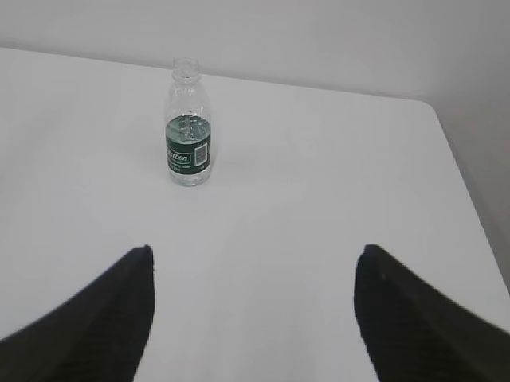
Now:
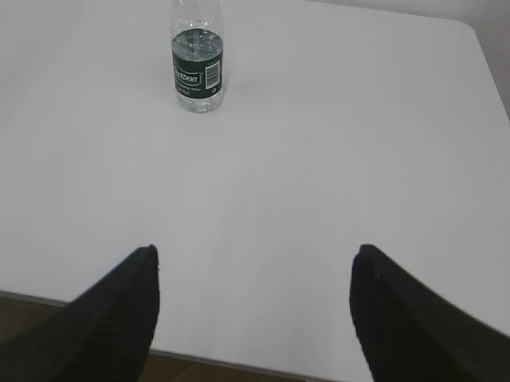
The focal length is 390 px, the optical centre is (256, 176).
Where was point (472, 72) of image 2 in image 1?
[434, 146]
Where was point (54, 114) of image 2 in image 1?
[55, 191]
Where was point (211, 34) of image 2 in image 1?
[200, 121]
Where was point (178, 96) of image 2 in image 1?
[170, 173]
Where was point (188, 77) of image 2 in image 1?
[179, 157]
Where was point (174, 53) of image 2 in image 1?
[167, 137]
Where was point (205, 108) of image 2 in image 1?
[194, 182]
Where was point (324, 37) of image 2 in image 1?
[302, 117]
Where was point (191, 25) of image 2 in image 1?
[183, 114]
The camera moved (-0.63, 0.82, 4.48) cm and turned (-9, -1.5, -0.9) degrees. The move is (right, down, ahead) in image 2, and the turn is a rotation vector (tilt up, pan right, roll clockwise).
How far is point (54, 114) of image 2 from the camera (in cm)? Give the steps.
Match in image 1: (55, 191)
Lens distortion: small
Corrected for the turn = (55, 191) rotated by (9, 1.5, 0.9) degrees = (67, 127)
Parallax in x = 67 - 54 = 13 px
Pixels from centre = 67 - 256 = -189 px
Depth = (focal length · move right - pixels from centre · move ahead) / parallax = (390 · (-0.63) - (-189) · 4.48) / 13 = (-245.7 - (-846.72)) / 13 = 601.02 / 13 = 46.2 cm
